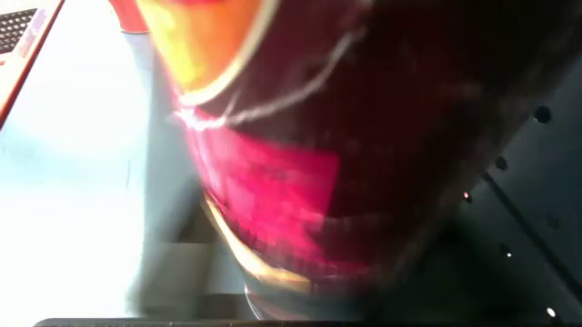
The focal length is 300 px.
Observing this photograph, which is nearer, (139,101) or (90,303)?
(90,303)

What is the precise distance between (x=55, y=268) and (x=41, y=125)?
0.144 metres

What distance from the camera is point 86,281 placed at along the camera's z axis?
17.6cm

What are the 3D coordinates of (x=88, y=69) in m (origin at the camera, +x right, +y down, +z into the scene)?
(-0.211, -0.096, 0.310)

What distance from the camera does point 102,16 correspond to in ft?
1.268

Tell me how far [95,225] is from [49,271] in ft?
0.112

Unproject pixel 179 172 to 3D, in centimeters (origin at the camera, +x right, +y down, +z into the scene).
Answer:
(-8.3, 0.8, 22.3)

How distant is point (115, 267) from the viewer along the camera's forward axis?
0.180 meters

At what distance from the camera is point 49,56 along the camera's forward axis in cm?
32.9

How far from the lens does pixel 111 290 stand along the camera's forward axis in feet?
0.566

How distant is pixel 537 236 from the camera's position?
0.101 meters

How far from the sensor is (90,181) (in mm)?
221

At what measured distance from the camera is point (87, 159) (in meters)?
0.234

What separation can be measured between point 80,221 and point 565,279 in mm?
252

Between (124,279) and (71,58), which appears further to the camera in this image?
(71,58)

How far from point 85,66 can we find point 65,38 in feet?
0.261

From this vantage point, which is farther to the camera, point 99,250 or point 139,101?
point 139,101
